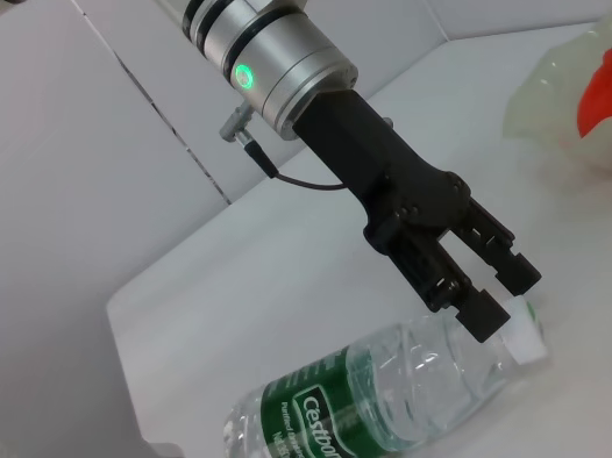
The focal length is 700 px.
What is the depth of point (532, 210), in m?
0.512
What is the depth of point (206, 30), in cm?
39.3
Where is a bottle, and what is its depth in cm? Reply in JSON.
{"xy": [399, 387], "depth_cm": 35.6}
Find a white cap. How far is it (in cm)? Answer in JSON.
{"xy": [520, 335], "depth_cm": 35.2}
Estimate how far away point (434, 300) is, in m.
0.352
